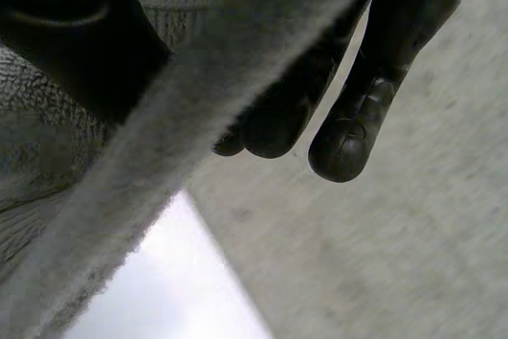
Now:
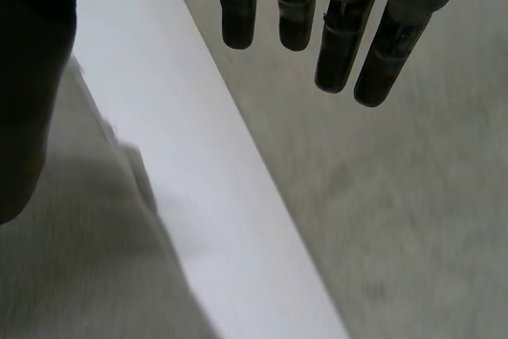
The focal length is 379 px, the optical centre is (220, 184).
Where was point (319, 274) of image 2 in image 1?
[194, 206]
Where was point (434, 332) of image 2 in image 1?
[292, 239]
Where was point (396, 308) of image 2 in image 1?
[260, 225]
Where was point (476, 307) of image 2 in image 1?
[321, 210]
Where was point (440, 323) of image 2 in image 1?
[295, 230]
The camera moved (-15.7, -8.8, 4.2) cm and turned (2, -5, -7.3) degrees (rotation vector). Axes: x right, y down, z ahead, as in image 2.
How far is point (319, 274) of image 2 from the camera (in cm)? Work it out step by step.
Same point in image 1: (194, 206)
Lens distortion: small
Without the rotation = (194, 206) rotated by (-2, 5, 7.3) degrees = (224, 218)
Shift in x = 224 − 319 = -95 px
Pixels from centre = 224 − 220 = 4 px
Depth = (focal length × move right − pixels from centre × move ahead) / shift = (379 × (-15.7) − 4 × 4.2) / (-95) = (-5950.3 − 16.8) / (-95) = -5967.1 / (-95) = 62.8 cm
